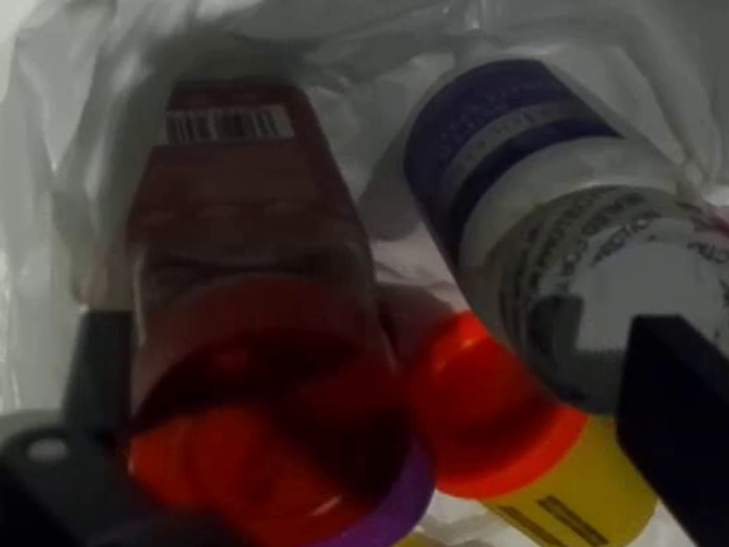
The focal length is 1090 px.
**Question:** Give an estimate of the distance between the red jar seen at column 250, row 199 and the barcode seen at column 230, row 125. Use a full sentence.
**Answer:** The direct distance between the red jar seen at column 250, row 199 and the barcode seen at column 230, row 125 works out to 30 millimetres.

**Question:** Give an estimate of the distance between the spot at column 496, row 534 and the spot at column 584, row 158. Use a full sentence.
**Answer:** The direct distance between the spot at column 496, row 534 and the spot at column 584, row 158 works out to 149 millimetres.

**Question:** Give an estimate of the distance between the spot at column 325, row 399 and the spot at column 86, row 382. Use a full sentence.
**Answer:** The direct distance between the spot at column 325, row 399 and the spot at column 86, row 382 works out to 53 millimetres.

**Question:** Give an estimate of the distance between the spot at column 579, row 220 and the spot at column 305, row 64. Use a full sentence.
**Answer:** The direct distance between the spot at column 579, row 220 and the spot at column 305, row 64 works out to 77 millimetres.

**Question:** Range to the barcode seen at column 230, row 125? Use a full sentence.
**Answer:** The photo places the barcode seen at column 230, row 125 at a depth of 223 millimetres.

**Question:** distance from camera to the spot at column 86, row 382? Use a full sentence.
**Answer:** The photo places the spot at column 86, row 382 at a depth of 133 millimetres.

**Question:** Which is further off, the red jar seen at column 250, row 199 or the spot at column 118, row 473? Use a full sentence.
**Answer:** As for the red jar seen at column 250, row 199 and the spot at column 118, row 473, the farther away is the red jar seen at column 250, row 199.

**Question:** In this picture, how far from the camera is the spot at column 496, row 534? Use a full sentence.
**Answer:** The spot at column 496, row 534 sits 323 millimetres from the camera.

